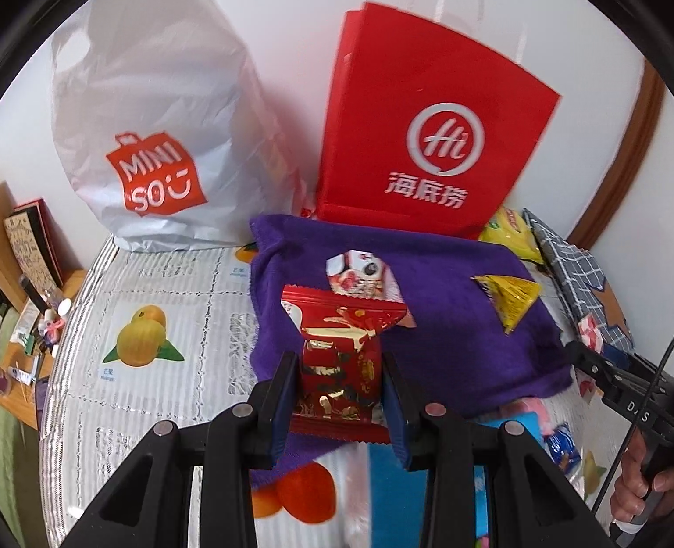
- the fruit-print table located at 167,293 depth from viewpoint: 234 millimetres
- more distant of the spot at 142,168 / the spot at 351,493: the spot at 142,168
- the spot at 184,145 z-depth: 174 millimetres
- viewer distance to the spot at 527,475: 44 millimetres
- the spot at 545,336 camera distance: 253 millimetres
